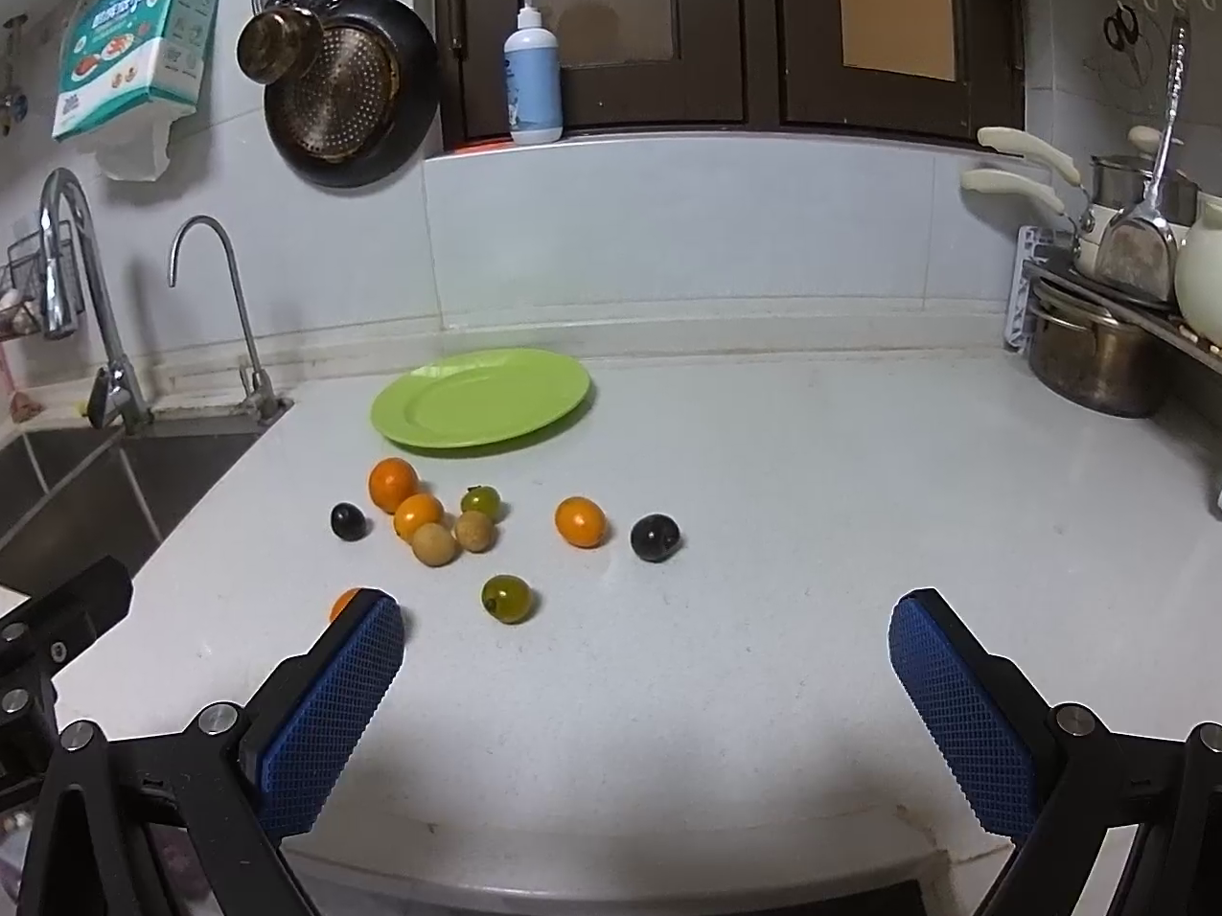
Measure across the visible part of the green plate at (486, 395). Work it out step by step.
True size ~ 21.9 cm
Edges: (371, 416), (590, 381)
Size in the image = sqrt((590 - 371)**2 + (416 - 381)**2) = 222 px
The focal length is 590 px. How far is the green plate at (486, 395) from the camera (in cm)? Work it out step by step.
Distance from the camera = focal length * true size / size in the image = 590 * 21.9 / 222 = 58.2 cm
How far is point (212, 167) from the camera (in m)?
0.56
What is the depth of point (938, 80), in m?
0.60
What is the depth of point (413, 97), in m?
0.52
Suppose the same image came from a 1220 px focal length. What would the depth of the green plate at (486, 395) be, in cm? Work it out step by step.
Distance from the camera = focal length * true size / size in the image = 1220 * 21.9 / 222 = 120.4 cm
